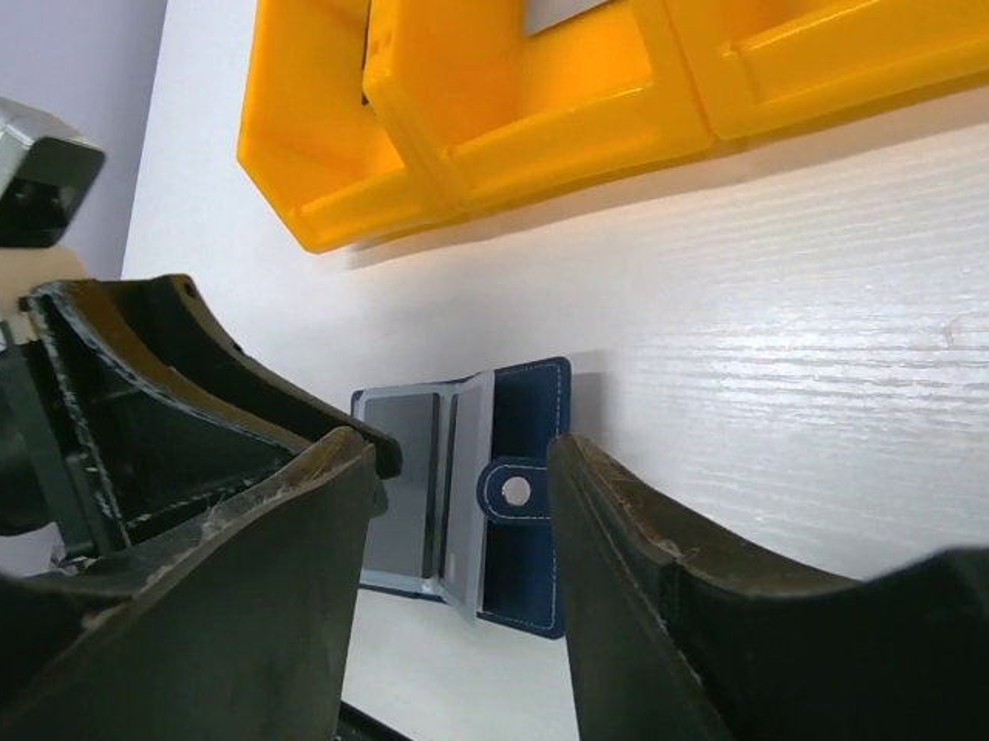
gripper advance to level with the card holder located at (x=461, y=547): 4 cm
